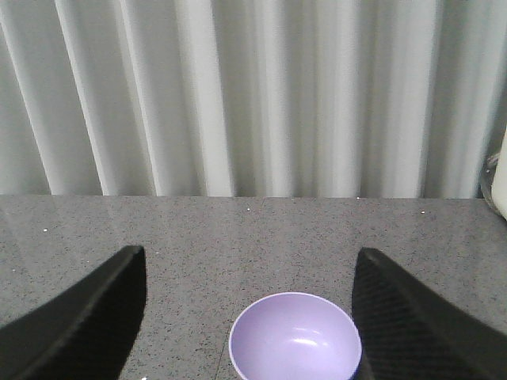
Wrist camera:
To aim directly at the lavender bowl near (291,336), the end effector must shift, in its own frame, down.
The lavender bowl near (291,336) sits 37 cm from the gripper's fingertips.
